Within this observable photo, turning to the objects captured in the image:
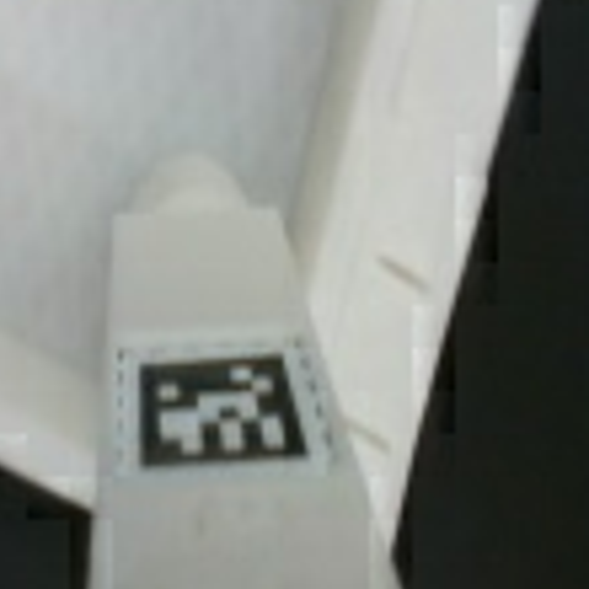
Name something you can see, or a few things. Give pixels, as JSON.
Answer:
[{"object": "leg", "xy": [232, 554]}]

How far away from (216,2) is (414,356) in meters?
0.059

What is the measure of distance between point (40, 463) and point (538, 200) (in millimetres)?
119

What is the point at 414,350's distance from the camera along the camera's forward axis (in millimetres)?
172

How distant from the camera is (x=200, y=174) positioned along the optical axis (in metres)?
0.182

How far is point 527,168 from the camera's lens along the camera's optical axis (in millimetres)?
204

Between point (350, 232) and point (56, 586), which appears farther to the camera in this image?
point (56, 586)

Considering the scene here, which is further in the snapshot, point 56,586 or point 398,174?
point 56,586

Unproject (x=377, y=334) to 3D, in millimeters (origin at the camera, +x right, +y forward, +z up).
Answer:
(16, 170, -5)

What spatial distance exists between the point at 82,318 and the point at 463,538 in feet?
0.324

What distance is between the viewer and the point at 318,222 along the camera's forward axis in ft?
0.561

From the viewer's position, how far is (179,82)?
0.596 ft

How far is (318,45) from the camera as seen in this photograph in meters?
0.186

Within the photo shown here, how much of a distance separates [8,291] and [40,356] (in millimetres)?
11

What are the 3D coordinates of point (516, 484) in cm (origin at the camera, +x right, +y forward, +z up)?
(5.5, 21.6, -2.7)

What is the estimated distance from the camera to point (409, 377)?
17.3 centimetres

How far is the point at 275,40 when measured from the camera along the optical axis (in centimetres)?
18.4
